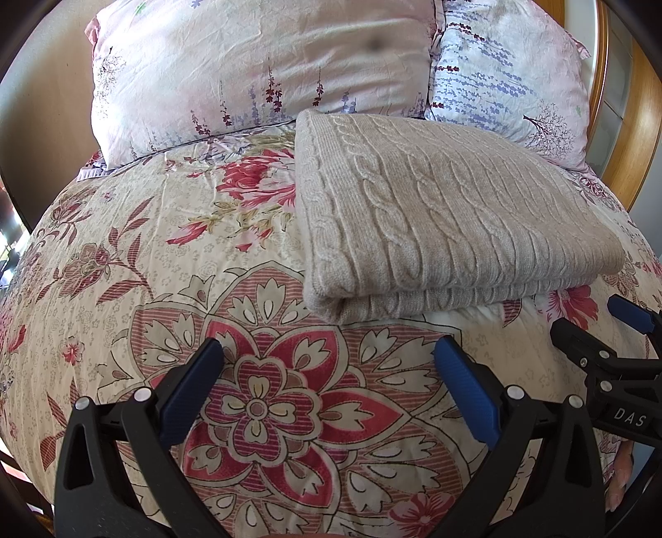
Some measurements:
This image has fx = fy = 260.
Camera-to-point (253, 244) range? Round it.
15 centimetres
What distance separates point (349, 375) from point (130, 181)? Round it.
33 centimetres
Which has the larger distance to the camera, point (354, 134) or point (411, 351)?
Point (354, 134)
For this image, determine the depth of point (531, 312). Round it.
12 centimetres
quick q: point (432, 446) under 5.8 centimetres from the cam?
No
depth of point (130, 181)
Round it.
23 centimetres
